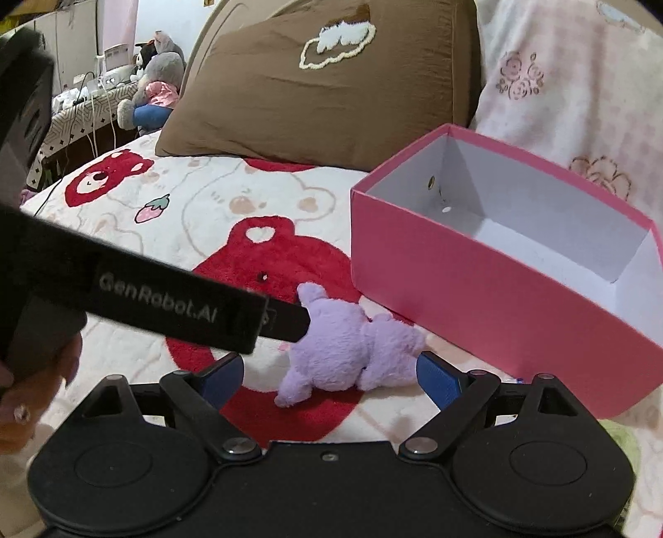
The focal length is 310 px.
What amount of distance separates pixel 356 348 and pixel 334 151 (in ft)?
1.073

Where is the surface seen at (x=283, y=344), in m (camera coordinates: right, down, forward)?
(-0.039, 0.048, 0.252)

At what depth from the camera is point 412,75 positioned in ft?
1.089

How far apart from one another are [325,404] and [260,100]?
48.1cm

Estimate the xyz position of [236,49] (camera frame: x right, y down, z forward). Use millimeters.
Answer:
(-206, -521, 508)

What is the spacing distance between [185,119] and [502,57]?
584mm

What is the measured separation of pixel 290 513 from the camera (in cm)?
4.0

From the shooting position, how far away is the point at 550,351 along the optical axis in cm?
17.5

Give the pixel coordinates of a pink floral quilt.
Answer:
(580, 83)

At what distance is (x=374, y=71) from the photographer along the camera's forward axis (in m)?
0.351

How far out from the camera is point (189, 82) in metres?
0.828

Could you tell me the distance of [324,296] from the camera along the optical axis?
0.847ft

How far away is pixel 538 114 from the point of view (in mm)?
267

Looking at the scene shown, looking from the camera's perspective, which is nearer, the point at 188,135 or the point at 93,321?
the point at 93,321

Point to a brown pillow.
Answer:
[323, 91]

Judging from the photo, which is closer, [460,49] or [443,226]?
[443,226]

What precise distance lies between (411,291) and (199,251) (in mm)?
246

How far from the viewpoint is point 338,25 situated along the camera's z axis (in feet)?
1.179

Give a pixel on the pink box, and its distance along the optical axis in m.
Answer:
[477, 298], 0.198 m

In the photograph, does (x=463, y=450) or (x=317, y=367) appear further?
(x=317, y=367)
